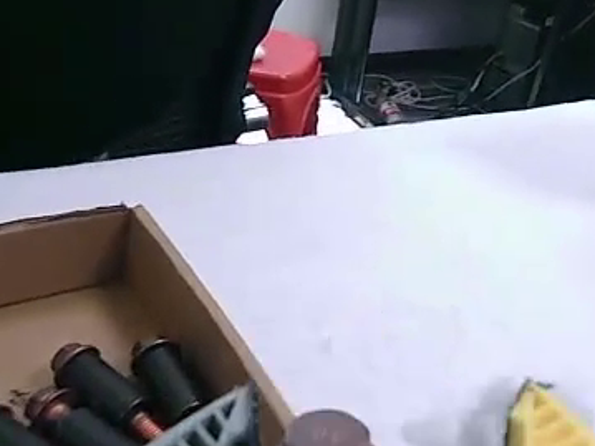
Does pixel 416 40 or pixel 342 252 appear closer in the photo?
pixel 342 252

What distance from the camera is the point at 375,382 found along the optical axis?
304 millimetres

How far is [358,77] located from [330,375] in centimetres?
211.9

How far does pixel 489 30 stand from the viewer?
2612mm

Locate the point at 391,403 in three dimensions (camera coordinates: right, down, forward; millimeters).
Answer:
(38, 72, 296)

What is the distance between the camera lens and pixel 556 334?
1.092 ft

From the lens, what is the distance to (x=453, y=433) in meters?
0.285

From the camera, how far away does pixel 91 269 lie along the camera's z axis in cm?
35.3

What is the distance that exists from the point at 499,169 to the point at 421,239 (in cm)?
9.3

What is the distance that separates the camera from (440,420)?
0.290 m

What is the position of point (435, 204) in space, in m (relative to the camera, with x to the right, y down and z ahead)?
(0.076, -0.010, 0.414)

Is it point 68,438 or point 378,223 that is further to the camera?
point 378,223

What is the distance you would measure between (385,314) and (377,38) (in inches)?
89.13

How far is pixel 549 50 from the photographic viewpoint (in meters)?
2.063

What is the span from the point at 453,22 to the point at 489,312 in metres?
2.357

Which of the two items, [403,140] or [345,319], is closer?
[345,319]

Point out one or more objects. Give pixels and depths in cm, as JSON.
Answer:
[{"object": "tabletop", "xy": [468, 242], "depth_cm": 38.6}]

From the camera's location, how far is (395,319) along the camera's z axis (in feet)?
1.103
